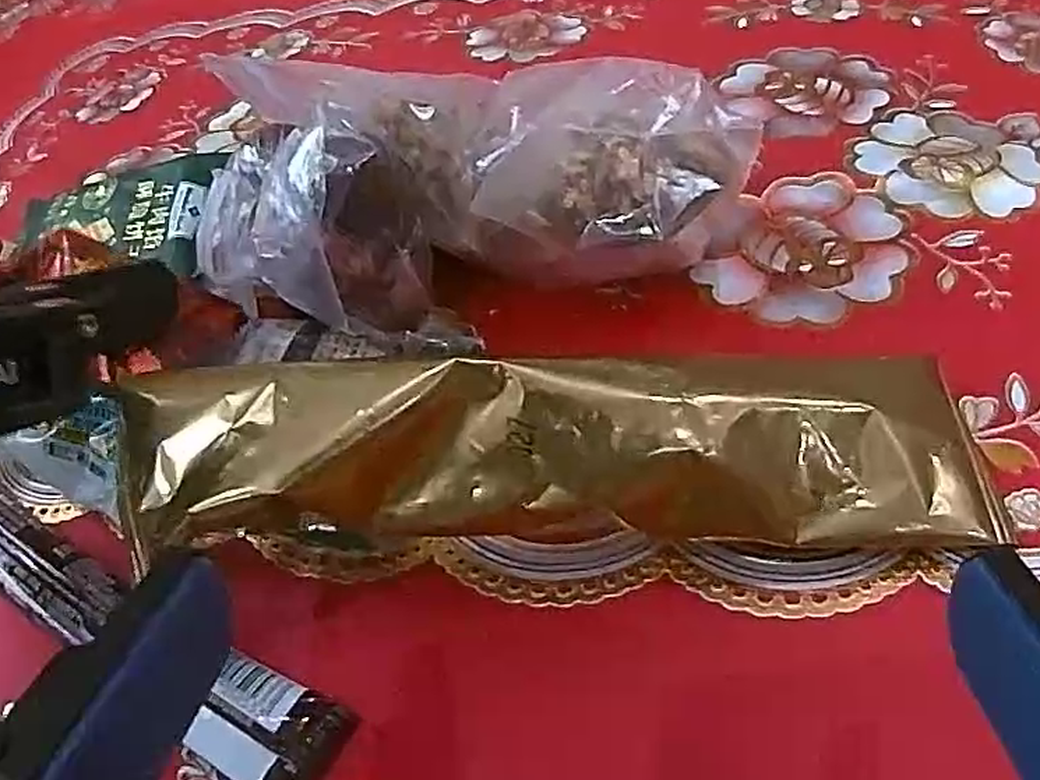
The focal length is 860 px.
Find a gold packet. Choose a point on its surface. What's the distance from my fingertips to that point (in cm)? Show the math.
Where the fingertips would meet: pixel (596, 538), depth ~ 12.9 cm
Gold packet: pixel (804, 452), depth ~ 15.6 cm
Ahead = object depth - fingertip depth = 15.6 - 12.9 = 2.7 cm
Right of the fingertips ~ 3.9 cm
Down from the fingertips ~ -0.8 cm
Total distance = sqrt(ahead**2 + right**2 + down**2) = sqrt(2.7**2 + 3.9**2 + (-0.8)**2) = 4.8 cm
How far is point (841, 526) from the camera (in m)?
0.15
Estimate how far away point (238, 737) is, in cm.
14.4
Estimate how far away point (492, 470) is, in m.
0.15
